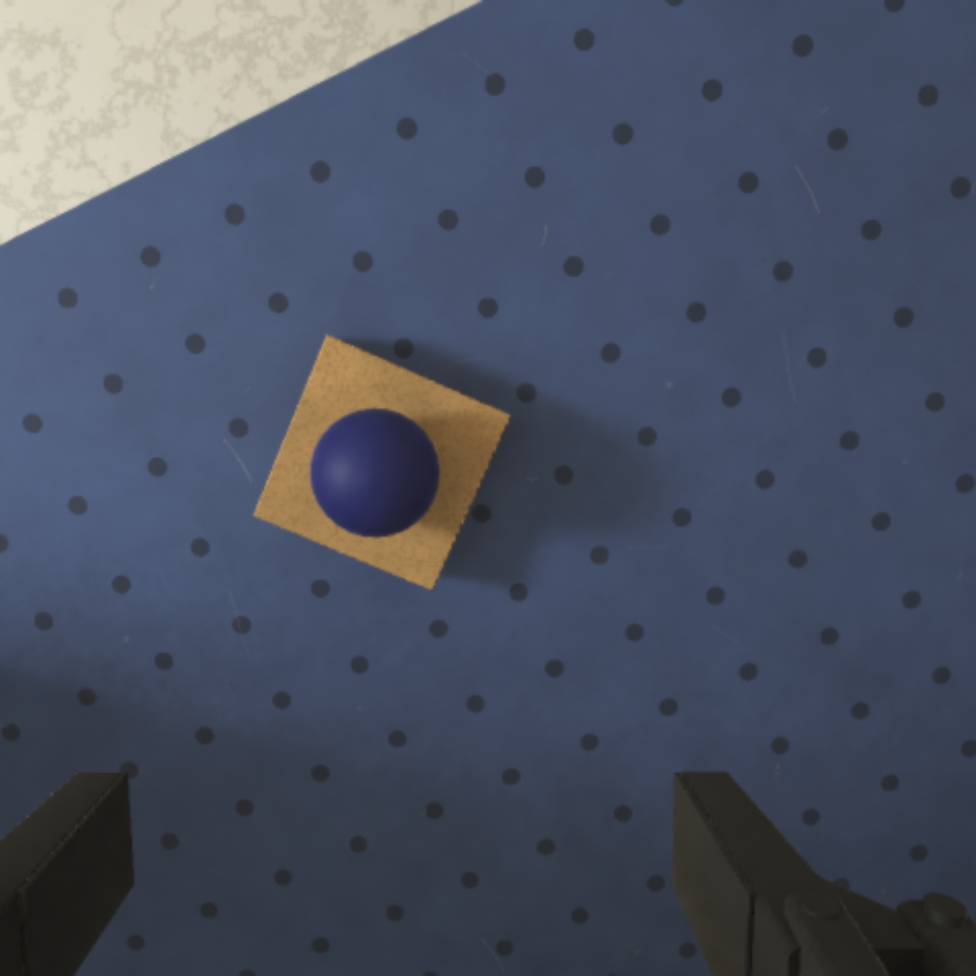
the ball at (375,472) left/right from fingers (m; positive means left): +0.027
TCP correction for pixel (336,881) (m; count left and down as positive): +0.066, +0.239
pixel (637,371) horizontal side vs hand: right
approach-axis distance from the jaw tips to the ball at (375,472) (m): 0.229
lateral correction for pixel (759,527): right
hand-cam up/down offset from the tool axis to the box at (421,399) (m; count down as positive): -0.078
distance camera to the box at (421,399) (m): 0.422
